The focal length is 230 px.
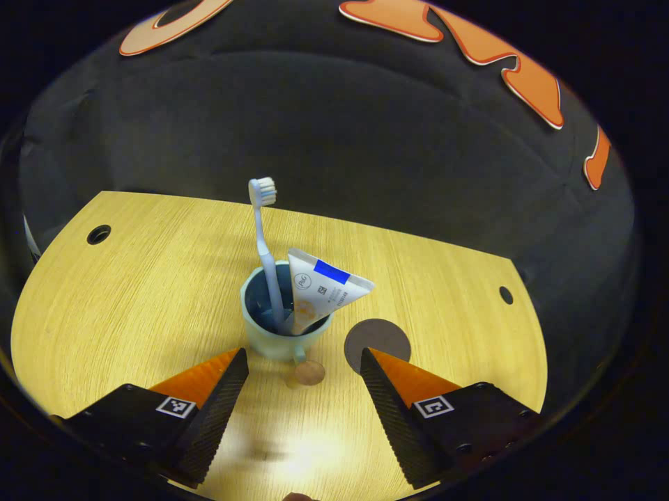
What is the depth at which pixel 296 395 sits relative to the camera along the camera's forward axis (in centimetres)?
21.0

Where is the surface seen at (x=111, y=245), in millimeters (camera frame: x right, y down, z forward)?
(-413, -16, 261)

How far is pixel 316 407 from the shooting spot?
20.5cm

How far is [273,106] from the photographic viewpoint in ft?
0.78

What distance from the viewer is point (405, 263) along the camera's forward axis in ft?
1.36

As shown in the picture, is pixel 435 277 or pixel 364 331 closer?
pixel 364 331

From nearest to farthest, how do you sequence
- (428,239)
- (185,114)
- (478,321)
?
(185,114), (478,321), (428,239)

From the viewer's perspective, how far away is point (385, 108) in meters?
0.24

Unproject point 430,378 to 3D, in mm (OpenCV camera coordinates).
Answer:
(56, 77, 95)

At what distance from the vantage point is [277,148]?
0.986 feet

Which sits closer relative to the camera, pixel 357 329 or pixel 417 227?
pixel 357 329

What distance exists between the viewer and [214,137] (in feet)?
0.89

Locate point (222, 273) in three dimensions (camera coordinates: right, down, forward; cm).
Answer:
(-16.7, 3.9, 30.4)

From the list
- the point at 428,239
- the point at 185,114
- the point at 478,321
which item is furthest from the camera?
the point at 428,239

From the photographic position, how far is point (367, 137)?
283 millimetres

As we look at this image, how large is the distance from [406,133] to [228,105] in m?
0.26

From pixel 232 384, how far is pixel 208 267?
25.4 cm

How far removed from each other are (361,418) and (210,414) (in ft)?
0.76

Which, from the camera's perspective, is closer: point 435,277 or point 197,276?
point 197,276

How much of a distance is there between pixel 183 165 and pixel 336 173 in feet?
0.92

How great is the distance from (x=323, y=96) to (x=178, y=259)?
353 millimetres

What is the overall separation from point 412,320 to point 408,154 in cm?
29.2

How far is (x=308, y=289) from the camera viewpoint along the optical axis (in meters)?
0.13
